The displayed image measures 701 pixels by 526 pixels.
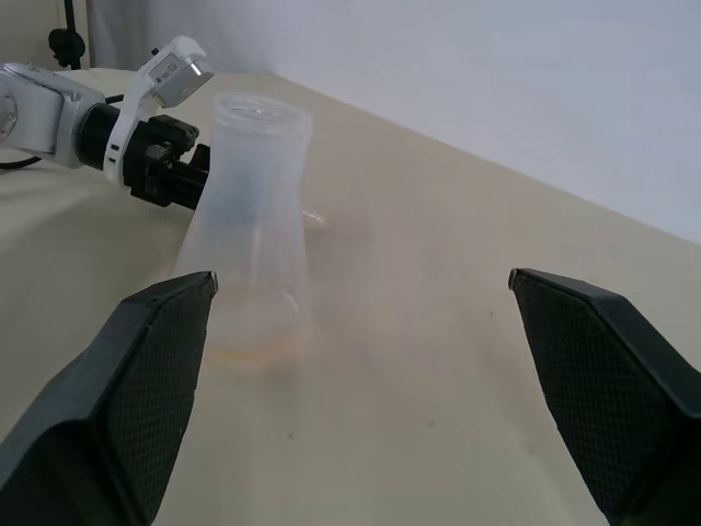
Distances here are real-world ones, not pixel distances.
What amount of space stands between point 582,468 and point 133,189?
316 mm

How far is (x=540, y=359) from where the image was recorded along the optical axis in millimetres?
89

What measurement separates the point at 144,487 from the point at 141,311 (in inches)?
1.08

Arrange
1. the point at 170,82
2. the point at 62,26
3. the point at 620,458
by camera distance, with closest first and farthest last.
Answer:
the point at 620,458 → the point at 170,82 → the point at 62,26

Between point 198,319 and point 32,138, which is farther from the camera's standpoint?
point 32,138

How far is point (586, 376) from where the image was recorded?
7.3cm

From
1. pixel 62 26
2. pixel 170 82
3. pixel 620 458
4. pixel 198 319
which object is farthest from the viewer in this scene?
pixel 62 26

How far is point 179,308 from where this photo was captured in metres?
0.079

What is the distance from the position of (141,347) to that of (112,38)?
110.0 centimetres

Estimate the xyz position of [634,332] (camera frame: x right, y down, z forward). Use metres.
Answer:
(0.046, 0.011, 0.067)

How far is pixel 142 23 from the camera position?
89.0 cm

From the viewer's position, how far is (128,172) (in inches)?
11.74

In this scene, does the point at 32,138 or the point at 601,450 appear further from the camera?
the point at 32,138

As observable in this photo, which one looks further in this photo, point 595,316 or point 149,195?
point 149,195

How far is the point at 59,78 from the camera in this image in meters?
0.288

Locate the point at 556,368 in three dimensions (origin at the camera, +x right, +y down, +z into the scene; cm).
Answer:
(4.0, 2.0, 8.2)

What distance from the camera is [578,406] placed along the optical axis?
0.246 ft

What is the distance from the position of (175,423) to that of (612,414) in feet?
0.239

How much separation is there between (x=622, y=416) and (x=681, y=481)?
0.033ft

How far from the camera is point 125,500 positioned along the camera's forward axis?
0.063 meters

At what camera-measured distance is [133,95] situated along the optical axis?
0.921ft

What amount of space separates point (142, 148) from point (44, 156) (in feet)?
0.255

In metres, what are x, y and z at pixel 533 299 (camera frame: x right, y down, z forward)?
(0.040, 0.008, 0.091)
